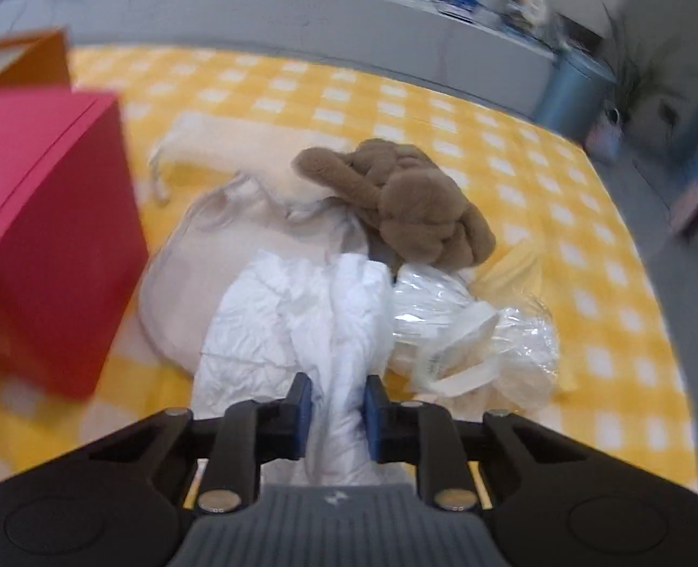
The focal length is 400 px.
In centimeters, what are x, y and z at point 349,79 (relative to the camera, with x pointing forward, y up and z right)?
(44.4, 25.0, 0.1)

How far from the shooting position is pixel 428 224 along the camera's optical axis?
0.705ft

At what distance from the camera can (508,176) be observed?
1.260 feet

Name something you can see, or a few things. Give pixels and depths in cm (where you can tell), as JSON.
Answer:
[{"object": "yellow checked counter", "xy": [534, 142], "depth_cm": 45.4}, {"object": "pale cream drawstring bag", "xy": [216, 260], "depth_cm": 23.4}, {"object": "brown plush toy", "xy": [410, 201], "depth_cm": 21.3}, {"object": "clear plastic packet", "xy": [474, 335]}, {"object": "red box", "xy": [17, 228], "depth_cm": 10.4}]

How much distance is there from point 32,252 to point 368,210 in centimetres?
18.3

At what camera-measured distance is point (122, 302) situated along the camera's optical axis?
8.21 inches

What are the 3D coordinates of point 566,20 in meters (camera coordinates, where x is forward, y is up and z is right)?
(1.303, 1.182, 0.985)

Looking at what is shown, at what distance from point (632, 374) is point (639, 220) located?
136.0cm

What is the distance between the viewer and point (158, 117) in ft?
1.09

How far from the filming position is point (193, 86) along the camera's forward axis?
37.6 centimetres

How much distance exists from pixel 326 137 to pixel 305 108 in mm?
61

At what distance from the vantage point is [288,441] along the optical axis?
8.5cm

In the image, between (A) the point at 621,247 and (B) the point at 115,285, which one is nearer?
(B) the point at 115,285

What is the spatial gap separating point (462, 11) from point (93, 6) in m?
1.61

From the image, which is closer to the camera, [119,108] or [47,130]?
[47,130]

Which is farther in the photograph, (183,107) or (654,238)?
(654,238)

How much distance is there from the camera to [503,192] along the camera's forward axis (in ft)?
1.19

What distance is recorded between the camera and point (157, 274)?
0.728ft
